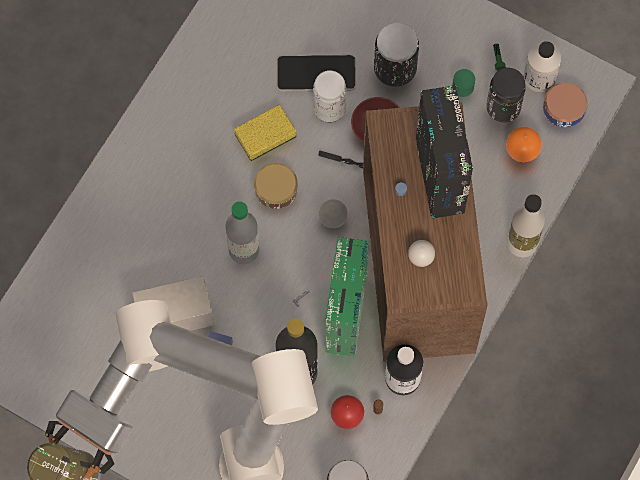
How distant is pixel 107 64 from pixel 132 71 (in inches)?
2.51

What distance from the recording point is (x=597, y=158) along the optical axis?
504.6 cm

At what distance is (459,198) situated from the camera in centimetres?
372.0

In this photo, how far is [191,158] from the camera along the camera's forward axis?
416.9 centimetres

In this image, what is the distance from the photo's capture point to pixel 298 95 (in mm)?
4213

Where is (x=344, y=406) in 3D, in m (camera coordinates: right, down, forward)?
(0.046, 0.310, 3.945)

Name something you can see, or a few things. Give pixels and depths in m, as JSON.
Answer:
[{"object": "jar", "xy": [506, 95], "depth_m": 4.076}, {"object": "can", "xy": [565, 104], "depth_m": 4.167}]

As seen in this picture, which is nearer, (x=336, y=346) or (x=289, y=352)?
(x=289, y=352)

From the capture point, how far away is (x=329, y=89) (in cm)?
408.4

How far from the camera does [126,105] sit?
5.093 meters

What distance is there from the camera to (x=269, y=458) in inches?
149.40

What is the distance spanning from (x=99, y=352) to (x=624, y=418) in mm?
1386

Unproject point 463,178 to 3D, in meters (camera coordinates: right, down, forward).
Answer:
(0.246, -0.105, 3.627)

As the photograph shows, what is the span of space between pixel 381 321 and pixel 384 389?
0.132 meters

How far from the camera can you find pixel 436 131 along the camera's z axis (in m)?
3.607

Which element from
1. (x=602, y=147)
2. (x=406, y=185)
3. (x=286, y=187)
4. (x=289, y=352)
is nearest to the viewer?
(x=289, y=352)

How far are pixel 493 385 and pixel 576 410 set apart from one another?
0.648ft

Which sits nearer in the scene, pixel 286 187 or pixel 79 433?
pixel 79 433
